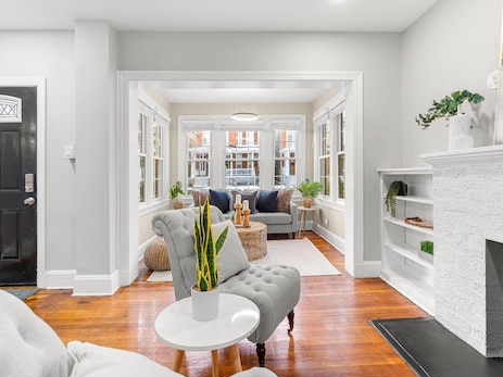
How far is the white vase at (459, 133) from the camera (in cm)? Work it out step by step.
Edges: (461, 113), (461, 149)
Physical size ≈ 25.8 cm
Size in the image = 149 - 113 = 36 px
Focal length ≈ 320 px
Distance = focal length × physical size / size in the image = 320 × 25.8 / 36 = 229.3 cm
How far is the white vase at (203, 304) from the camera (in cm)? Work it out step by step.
Edges: (196, 286), (196, 320)
Physical size ≈ 15.5 cm
Size in the image = 320 - 286 = 34 px
Distance = focal length × physical size / size in the image = 320 × 15.5 / 34 = 145.9 cm
